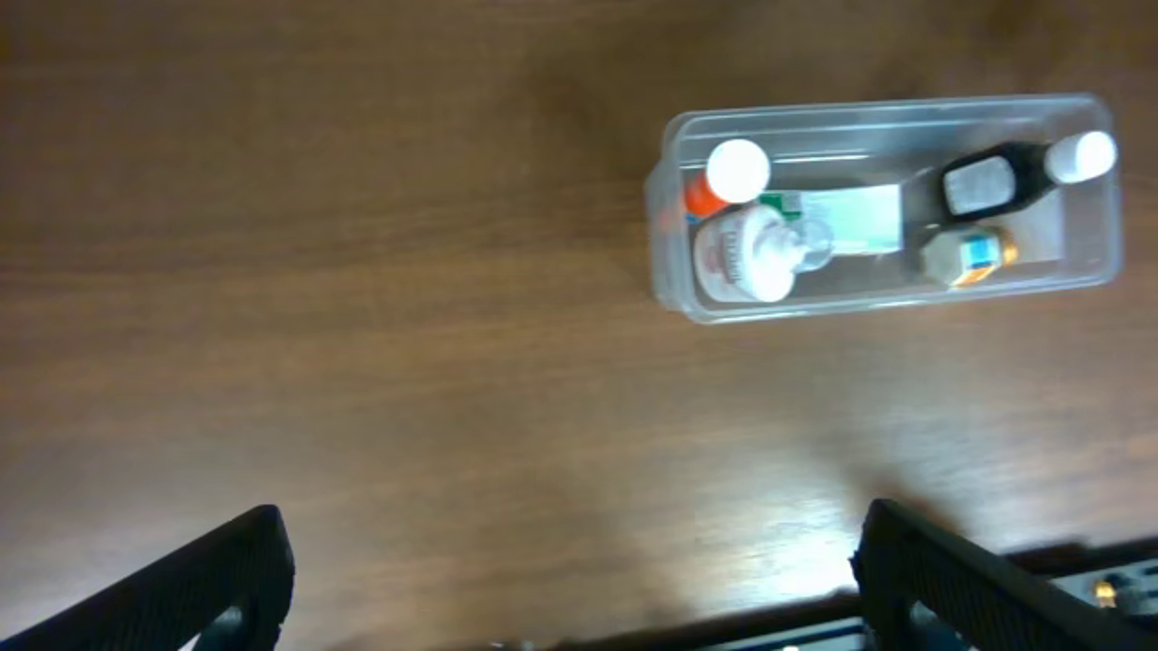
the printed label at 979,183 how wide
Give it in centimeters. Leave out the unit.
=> 3.5
